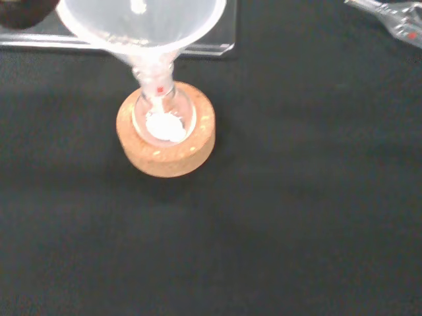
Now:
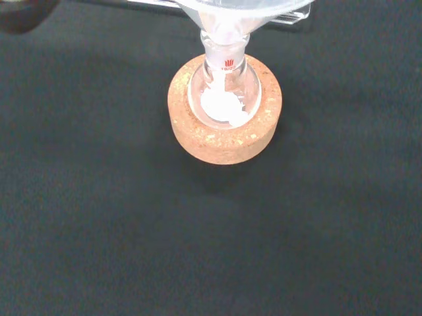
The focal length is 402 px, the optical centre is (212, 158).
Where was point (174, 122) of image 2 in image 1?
[123, 144]
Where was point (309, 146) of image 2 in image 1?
[244, 153]
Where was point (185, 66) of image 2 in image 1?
[130, 97]
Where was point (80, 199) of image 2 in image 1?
[47, 221]
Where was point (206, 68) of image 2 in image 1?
[144, 97]
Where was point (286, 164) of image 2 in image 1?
[226, 171]
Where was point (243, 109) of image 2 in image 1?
[183, 127]
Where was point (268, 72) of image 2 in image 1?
[200, 95]
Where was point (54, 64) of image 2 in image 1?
[15, 108]
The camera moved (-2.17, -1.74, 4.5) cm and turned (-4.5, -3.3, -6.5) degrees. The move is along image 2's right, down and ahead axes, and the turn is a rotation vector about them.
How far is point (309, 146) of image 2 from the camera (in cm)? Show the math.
In image 1: (244, 153)
Lens distortion: small
Corrected for the turn = (244, 153) rotated by (4.5, 3.3, 6.5) degrees = (270, 126)
Disparity in x = 270 - 309 = -39 px
Pixels from centre = 270 - 212 = 58 px
Depth = (focal length * move right - pixels from centre * move ahead) / disparity = (402 * (-2.17) - 58 * 4.5) / (-39) = (-872.34 - 261) / (-39) = -1133.34 / (-39) = 29.1 cm
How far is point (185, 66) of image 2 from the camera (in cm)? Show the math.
In image 1: (130, 97)
Lens distortion: small
Corrected for the turn = (130, 97) rotated by (4.5, 3.3, 6.5) degrees = (162, 57)
Disparity in x = 162 - 185 = -23 px
Pixels from centre = 162 - 212 = -50 px
Depth = (focal length * move right - pixels from centre * move ahead) / disparity = (402 * (-2.17) - (-50) * 4.5) / (-23) = (-872.34 - (-225)) / (-23) = -647.34 / (-23) = 28.1 cm
